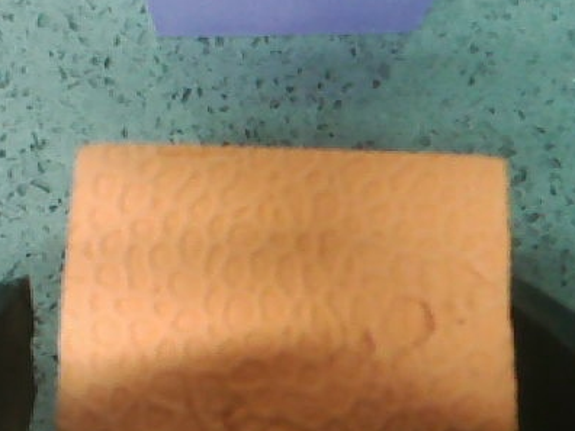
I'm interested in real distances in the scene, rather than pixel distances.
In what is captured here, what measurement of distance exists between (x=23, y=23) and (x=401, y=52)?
89 mm

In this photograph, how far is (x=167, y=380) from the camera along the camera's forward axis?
0.093 meters

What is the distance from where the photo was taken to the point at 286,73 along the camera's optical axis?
164 millimetres

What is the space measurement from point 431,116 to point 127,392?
0.100 metres

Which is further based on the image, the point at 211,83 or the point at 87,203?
the point at 211,83

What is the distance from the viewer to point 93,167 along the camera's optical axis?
0.097 m

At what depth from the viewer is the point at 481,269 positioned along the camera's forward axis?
3.80 inches

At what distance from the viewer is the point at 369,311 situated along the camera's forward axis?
0.314 feet

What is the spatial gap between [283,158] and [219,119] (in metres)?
0.064

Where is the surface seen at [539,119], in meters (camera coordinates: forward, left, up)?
(0.165, -0.057, 0.022)

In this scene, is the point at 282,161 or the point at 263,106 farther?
the point at 263,106

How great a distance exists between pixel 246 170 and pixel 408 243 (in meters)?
0.024

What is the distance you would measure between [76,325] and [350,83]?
94 mm

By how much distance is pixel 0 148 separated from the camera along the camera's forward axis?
0.516ft

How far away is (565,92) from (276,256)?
0.101m

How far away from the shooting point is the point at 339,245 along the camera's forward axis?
0.098 metres

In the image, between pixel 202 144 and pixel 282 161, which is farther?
pixel 202 144

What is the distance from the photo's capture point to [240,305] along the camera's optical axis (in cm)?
9.5

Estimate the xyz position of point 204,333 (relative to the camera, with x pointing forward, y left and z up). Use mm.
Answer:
(94, 11, -15)

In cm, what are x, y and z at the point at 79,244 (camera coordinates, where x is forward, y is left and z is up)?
(9.5, 2.8, -0.4)

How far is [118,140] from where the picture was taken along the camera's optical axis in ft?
0.522
